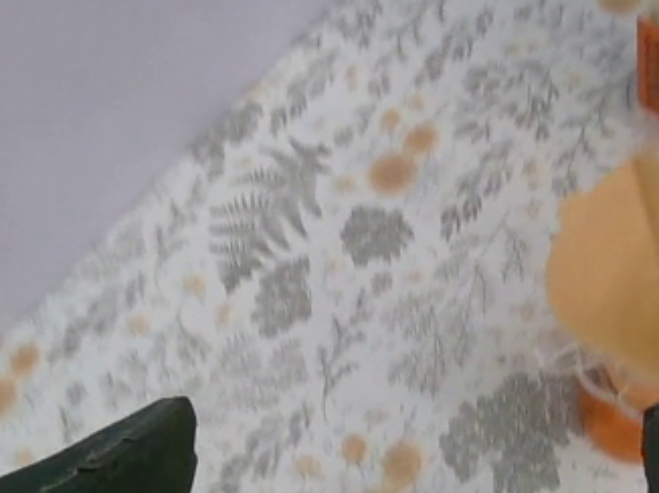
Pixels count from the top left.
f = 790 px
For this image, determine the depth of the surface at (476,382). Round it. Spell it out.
Fifty-seven centimetres.
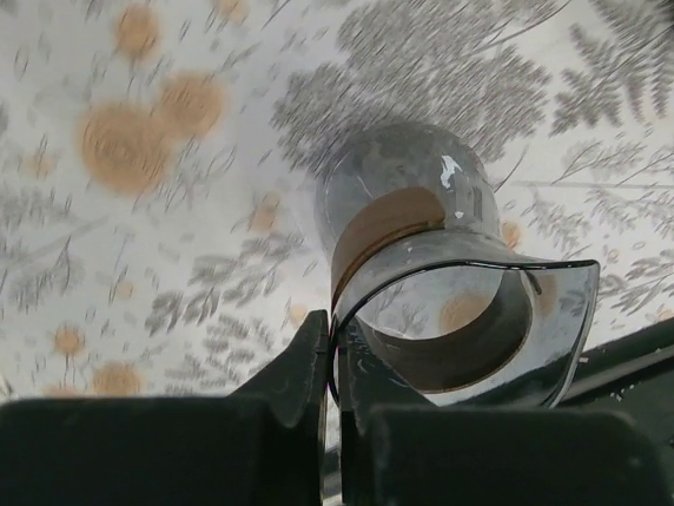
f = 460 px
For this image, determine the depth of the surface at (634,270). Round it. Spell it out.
Twenty-nine centimetres.
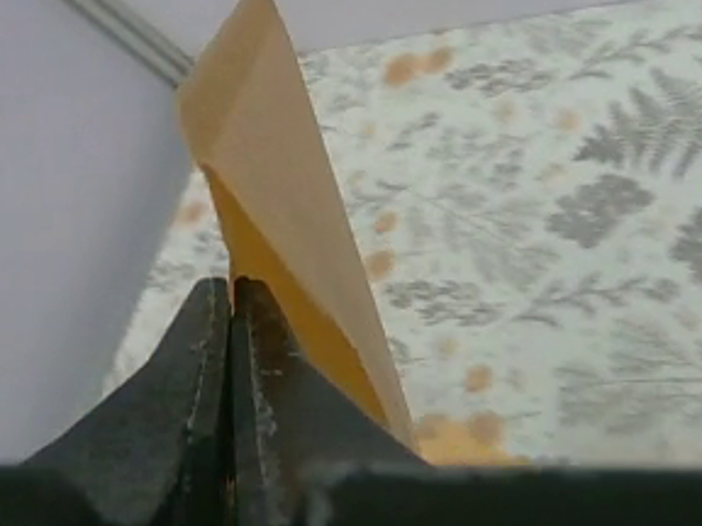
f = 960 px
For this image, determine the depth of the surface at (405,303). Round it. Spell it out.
Seventy-five centimetres.
